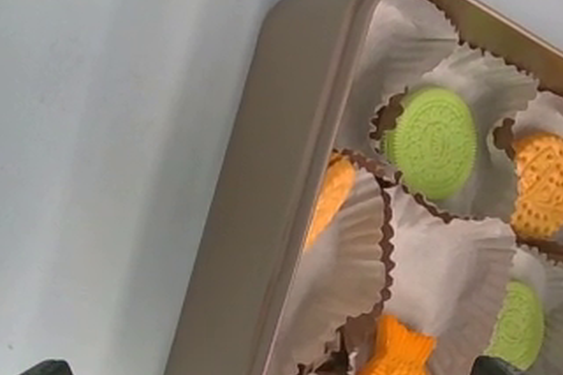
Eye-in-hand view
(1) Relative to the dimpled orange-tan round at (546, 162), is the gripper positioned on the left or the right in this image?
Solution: Left
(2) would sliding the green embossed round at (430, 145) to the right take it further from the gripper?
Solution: Yes
